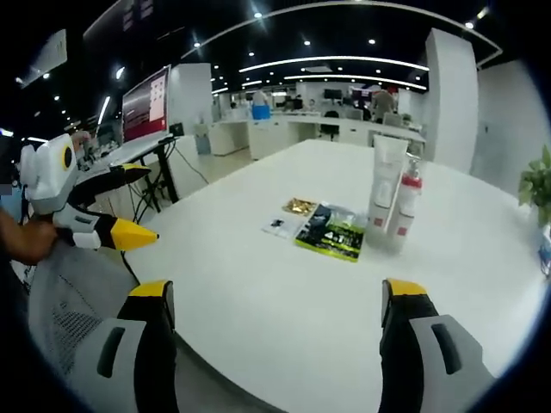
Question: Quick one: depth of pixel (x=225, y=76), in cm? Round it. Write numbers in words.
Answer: Four hundred fifty-seven centimetres

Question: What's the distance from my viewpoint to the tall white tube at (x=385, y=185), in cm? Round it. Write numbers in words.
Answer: Twenty-six centimetres

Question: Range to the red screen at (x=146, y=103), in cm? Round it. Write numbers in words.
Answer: Forty-four centimetres

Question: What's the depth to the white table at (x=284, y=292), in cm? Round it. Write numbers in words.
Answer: Twenty-four centimetres

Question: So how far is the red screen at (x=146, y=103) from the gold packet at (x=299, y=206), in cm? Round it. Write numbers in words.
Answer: Sixty-two centimetres

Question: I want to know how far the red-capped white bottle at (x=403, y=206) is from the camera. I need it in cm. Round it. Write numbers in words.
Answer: Twenty-four centimetres

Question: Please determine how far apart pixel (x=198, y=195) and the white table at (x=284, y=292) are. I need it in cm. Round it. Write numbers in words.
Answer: Forty centimetres

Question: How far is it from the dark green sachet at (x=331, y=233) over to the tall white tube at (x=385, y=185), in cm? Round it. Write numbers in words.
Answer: Fourteen centimetres

